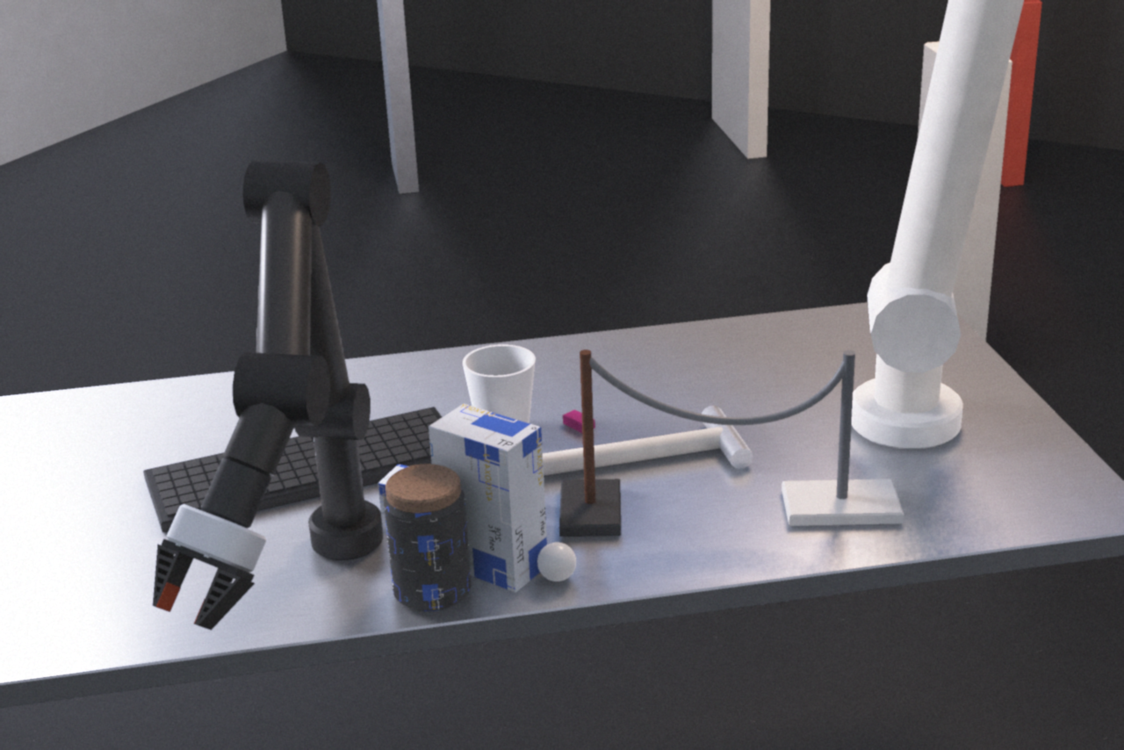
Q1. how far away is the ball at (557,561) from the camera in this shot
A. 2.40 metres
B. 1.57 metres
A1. B

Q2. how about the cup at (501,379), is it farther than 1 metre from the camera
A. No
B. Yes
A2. B

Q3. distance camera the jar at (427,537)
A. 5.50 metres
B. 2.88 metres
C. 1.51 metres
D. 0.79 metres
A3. C

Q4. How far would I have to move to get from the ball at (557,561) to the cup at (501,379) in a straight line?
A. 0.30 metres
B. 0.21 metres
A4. A

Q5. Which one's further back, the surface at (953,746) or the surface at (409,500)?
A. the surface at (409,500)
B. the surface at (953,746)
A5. B

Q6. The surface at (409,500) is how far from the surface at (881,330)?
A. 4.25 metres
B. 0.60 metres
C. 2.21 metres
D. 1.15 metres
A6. B

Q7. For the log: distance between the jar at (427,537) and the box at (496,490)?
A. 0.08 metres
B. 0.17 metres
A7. A

